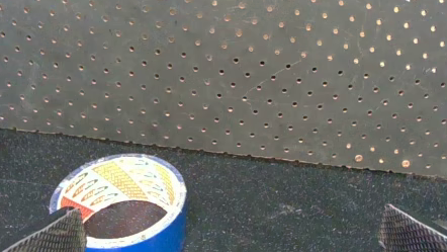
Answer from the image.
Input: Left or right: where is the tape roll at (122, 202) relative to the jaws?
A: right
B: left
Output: B: left
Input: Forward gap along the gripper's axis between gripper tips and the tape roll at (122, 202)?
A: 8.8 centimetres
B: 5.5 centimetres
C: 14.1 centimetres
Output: C: 14.1 centimetres
